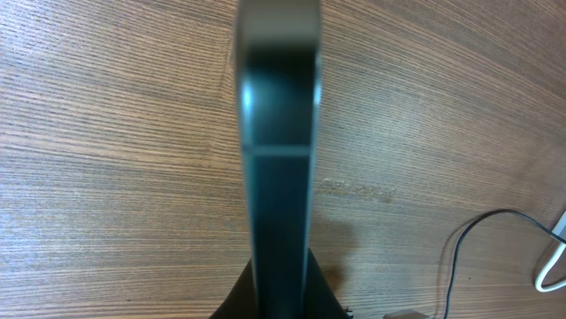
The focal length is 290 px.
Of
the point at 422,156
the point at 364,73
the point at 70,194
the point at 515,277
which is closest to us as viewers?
the point at 70,194

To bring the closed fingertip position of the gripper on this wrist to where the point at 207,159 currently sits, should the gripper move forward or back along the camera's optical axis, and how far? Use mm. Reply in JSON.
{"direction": "forward", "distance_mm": 117}

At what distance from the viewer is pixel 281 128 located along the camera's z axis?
0.041 meters

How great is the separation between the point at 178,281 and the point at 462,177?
0.310m

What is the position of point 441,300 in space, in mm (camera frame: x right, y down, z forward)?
(226, 200, 406)

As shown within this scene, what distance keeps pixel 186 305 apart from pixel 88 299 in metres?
0.076

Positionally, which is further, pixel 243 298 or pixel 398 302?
pixel 398 302

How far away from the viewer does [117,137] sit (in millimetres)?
186

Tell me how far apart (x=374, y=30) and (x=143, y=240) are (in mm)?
239

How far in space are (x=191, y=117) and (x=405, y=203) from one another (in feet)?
0.759

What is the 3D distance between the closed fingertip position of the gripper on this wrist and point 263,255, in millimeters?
45

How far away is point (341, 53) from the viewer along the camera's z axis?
0.217 meters

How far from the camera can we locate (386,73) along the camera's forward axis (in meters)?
0.236

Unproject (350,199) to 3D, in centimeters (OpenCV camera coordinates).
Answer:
(6.4, 3.7, 27.4)

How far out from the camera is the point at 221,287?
26.1 centimetres

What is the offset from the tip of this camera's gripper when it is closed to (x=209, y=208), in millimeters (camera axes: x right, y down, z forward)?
(-58, 4, 132)

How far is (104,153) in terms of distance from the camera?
18.7 centimetres

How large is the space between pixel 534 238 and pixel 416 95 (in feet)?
1.177

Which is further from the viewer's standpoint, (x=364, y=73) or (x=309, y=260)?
(x=364, y=73)

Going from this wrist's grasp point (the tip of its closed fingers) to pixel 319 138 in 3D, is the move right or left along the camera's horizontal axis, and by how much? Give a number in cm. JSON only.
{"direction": "right", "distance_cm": 3.1}

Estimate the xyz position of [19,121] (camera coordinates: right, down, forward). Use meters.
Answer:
(-0.154, -0.023, 0.165)

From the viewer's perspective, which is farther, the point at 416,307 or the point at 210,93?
the point at 416,307

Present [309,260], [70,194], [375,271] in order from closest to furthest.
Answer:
[309,260], [70,194], [375,271]

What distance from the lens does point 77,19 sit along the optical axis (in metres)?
0.157

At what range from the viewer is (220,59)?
0.190 metres

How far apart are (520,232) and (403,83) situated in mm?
335

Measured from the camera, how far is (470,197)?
337mm
